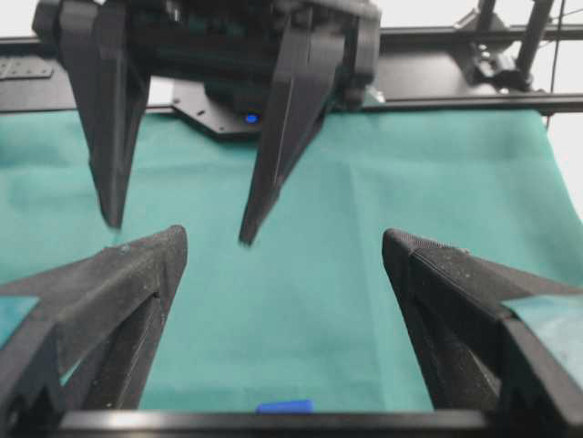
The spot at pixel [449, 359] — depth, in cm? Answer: 13.1 cm
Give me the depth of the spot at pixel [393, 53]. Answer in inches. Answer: 30.8 in
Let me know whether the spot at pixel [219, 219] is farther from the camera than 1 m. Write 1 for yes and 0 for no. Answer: 0
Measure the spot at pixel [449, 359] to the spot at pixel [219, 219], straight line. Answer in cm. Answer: 46.2 cm
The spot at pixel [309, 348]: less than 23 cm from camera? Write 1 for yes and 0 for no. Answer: 0
